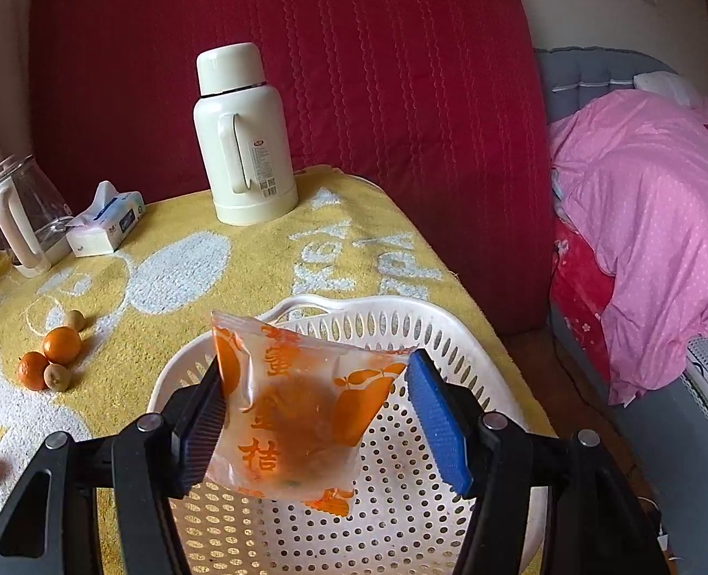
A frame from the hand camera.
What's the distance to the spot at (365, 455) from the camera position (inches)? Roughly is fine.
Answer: 7 in
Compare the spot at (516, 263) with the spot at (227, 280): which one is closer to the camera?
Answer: The spot at (227, 280)
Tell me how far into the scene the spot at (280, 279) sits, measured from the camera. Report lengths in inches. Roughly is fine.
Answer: 13 in
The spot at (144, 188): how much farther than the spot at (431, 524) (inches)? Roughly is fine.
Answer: 28 in
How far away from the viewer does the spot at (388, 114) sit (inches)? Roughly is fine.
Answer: 34 in
